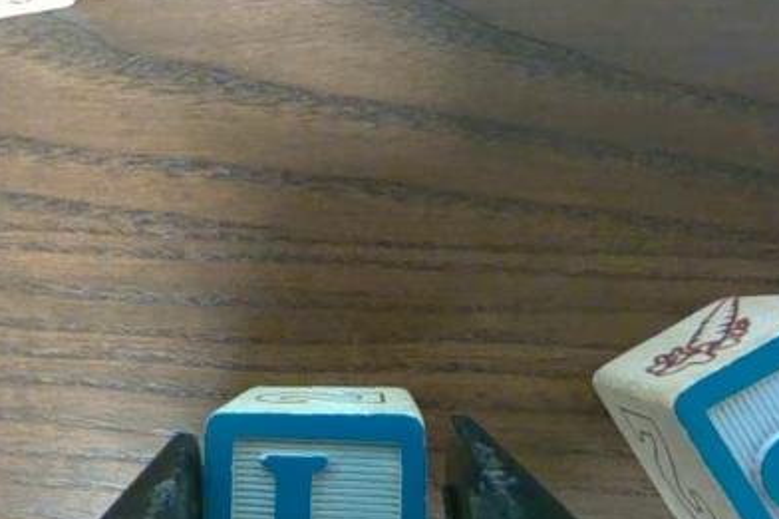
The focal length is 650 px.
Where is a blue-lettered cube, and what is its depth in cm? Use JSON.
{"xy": [314, 448], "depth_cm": 8.4}
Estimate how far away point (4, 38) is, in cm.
13.1
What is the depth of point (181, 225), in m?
0.124
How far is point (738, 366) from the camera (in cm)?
8.3
